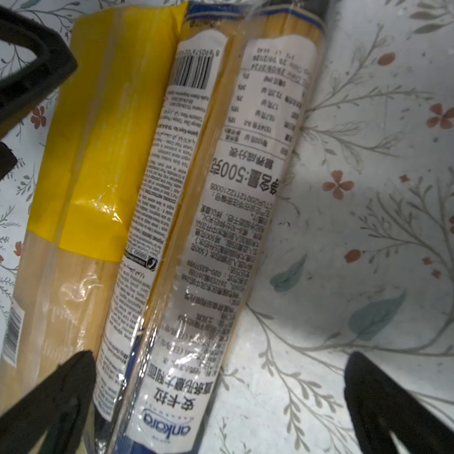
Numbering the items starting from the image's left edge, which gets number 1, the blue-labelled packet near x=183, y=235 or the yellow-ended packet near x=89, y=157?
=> The yellow-ended packet.
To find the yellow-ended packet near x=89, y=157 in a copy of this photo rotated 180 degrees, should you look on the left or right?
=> Right.
